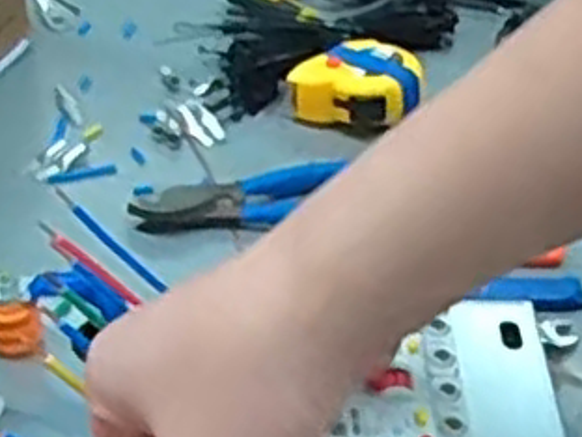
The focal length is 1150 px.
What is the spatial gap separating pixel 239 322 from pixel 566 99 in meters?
0.11

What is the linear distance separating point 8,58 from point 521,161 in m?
0.53

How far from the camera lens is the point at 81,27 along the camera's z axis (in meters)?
0.81

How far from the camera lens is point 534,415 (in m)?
0.51

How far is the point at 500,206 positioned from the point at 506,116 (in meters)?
0.03

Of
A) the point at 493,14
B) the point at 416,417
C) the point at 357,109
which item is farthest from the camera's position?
the point at 493,14

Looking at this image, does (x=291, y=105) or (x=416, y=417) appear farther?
(x=291, y=105)

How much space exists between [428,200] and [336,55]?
40.8 centimetres

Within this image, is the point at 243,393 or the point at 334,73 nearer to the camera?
the point at 243,393

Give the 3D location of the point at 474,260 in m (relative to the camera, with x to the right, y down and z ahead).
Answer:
(0.053, 0.012, 0.327)

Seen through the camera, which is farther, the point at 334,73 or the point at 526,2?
the point at 526,2

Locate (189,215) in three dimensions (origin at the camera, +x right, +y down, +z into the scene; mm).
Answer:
(-55, -1, 622)

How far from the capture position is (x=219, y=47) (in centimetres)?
74.0

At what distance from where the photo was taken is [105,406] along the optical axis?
37.6cm

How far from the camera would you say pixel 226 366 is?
328mm

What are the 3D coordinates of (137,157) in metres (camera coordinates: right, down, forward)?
(-0.090, -0.035, 0.678)

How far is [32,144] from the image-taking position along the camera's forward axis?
686 mm

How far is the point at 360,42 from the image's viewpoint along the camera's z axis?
0.74 m

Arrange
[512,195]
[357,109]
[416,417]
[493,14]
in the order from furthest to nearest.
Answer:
[493,14] > [357,109] > [416,417] > [512,195]

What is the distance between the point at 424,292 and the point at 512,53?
0.07 m

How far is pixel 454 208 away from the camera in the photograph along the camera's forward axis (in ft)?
1.04

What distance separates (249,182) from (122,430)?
0.904 ft

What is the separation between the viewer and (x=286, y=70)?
2.389 ft
